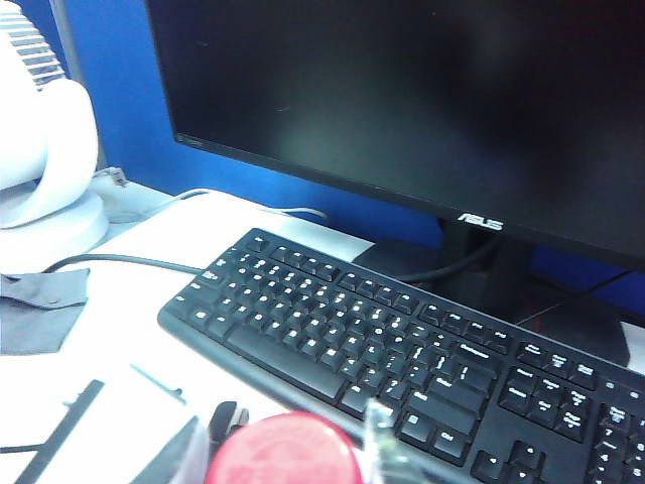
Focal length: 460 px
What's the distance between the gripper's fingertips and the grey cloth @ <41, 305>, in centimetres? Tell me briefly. The straight-line distance between the gripper tips and the grey cloth @ <41, 305> is 42.2 centimetres.
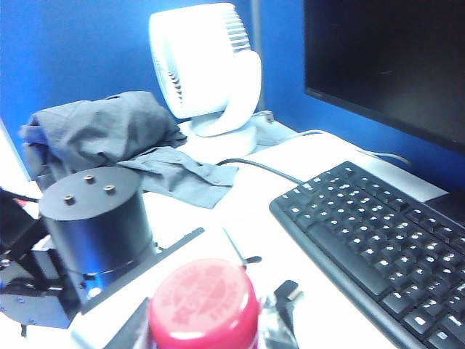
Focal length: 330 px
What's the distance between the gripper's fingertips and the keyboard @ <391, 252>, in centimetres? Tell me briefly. The straight-line distance between the gripper tips and the keyboard @ <391, 252> is 31.8 centimetres.
